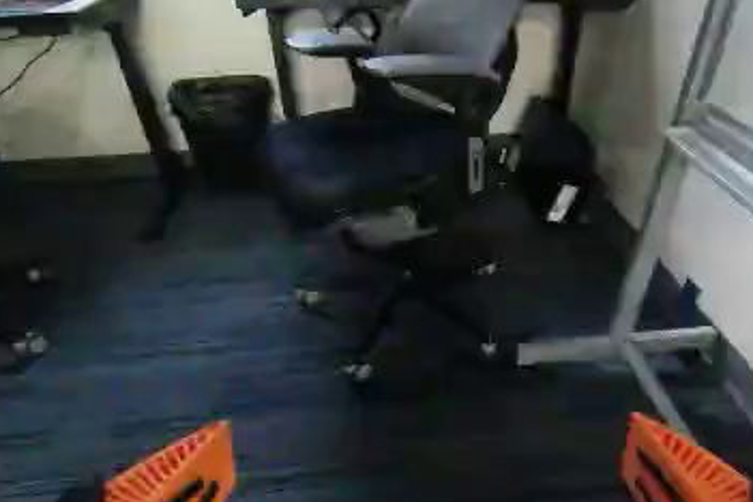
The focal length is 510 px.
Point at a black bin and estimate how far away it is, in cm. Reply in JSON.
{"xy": [224, 110], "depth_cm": 194.7}
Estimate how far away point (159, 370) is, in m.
1.375
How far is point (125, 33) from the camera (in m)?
1.816
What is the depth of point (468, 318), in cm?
145.3
